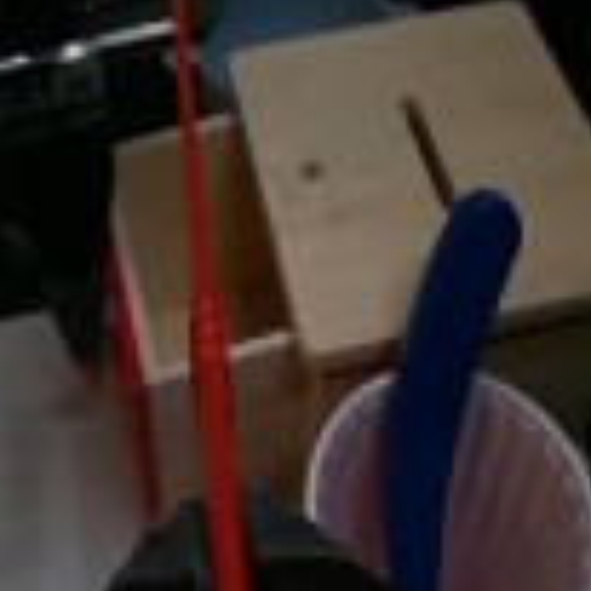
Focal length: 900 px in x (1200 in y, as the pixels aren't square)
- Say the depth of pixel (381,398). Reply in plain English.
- The camera is separated from pixel (381,398) by 13.3in.
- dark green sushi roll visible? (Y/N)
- N
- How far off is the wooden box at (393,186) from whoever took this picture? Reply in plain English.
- The depth of the wooden box at (393,186) is 15.4in.
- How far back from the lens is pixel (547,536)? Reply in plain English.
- Pixel (547,536) appears at a camera distance of 12.8in.
